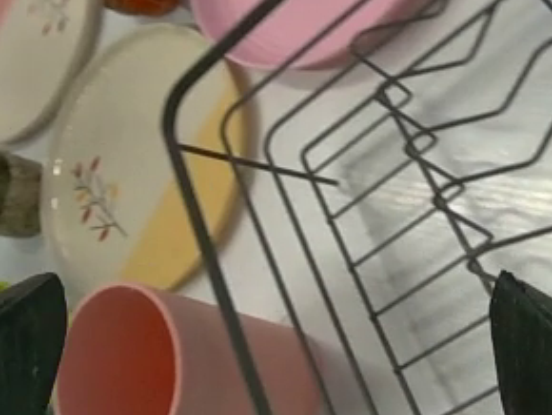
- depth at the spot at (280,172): 43 cm
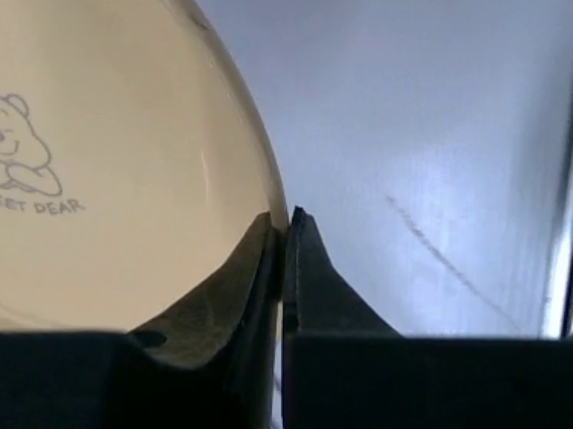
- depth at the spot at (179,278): 19 cm
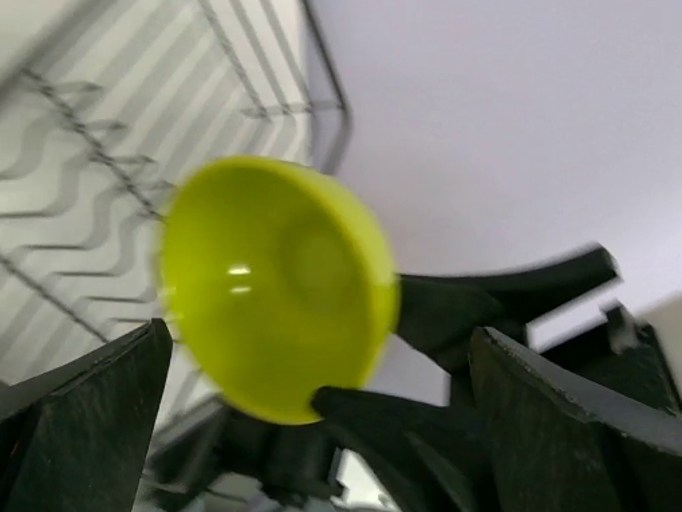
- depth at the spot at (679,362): 20 cm
